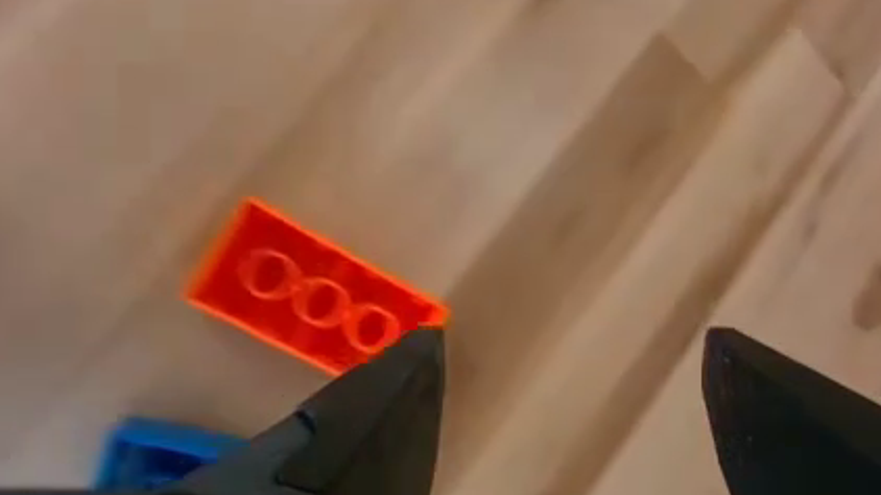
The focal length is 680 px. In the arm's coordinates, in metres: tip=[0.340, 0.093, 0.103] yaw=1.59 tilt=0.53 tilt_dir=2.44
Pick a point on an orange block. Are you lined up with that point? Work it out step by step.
Orange block: pixel (289, 287)
Spot straight below the gripper: (422, 318)
Offset right in the picture: about -0.042 m
Offset up in the picture: about 0.011 m
Picture right, in the arm's axes = (cos(yaw), sin(yaw)) = (cos(1.59), sin(1.59)) = (-0.019, 1.000)
Picture up, in the arm's axes = (-sin(yaw), cos(yaw)) = (-1.000, -0.019)
Move = offset right * picture right + offset up * picture up = -0.042 * (-0.019, 1.000) + 0.011 * (-1.000, -0.019) = (-0.010, -0.042) m
New position = tip + move = (0.340, 0.093) + (-0.010, -0.042) = (0.330, 0.051) m
Length of the move = sqrt((-0.010)^2 + (-0.042)^2) = 0.043 m
Lined up (within 0.02 m)? 0.043 >= 0.02, so no
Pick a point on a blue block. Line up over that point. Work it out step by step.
Blue block: pixel (157, 450)
Spot straight below the gripper: (422, 318)
Offset right in the picture: about -0.074 m
Offset up in the picture: about -0.031 m
Picture right, in the arm's axes = (cos(yaw), sin(yaw)) = (cos(1.59), sin(1.59)) = (-0.019, 1.000)
Picture up, in the arm's axes = (-sin(yaw), cos(yaw)) = (-1.000, -0.019)
Move = offset right * picture right + offset up * picture up = -0.074 * (-0.019, 1.000) + (-0.031) * (-1.000, -0.019) = (0.032, -0.073) m
New position = tip + move = (0.340, 0.093) + (0.032, -0.073) = (0.372, 0.020) m
Length of the move = sqrt(0.032^2 + (-0.073)^2) = 0.080 m
Lined up before moving (within 0.02 m)? 0.080 >= 0.02, so no
